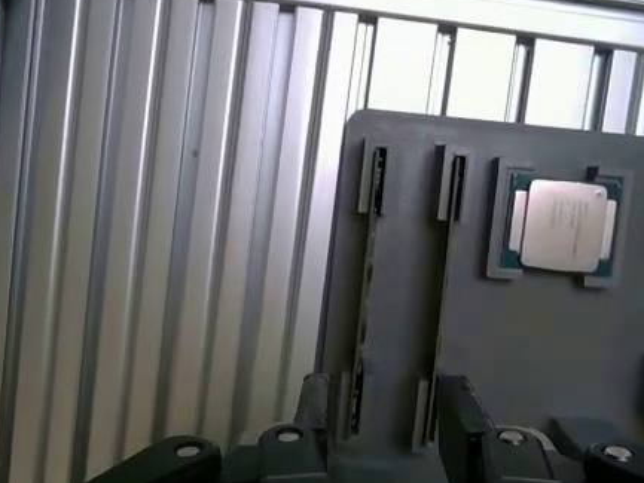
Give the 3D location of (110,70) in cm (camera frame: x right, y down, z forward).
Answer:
(-10.6, -8.6, 29.3)

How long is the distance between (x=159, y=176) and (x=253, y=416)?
0.132m

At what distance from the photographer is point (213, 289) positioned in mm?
302

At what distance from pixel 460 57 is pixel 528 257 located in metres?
0.104

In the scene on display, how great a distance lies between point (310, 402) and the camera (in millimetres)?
130

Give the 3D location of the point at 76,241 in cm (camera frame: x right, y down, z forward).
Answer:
(-12.4, 0.0, 29.9)

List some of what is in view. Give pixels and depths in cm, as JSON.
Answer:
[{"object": "grey holder", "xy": [533, 351], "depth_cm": 29.1}, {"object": "desk", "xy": [161, 232], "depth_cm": 29.9}, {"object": "ram", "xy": [369, 277], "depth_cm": 28.6}]

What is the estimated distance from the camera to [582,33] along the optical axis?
0.284 meters

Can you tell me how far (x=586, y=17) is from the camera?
0.283 m

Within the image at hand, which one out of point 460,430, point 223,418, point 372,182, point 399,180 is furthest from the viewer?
point 223,418

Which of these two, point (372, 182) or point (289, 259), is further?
point (289, 259)

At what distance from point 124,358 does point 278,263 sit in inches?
3.67

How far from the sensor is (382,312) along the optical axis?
0.292 metres

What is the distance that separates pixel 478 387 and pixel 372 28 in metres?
0.187

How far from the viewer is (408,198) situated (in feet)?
0.939

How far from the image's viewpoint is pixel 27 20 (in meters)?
0.291

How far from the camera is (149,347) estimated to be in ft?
0.993

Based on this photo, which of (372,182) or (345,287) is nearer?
(372,182)
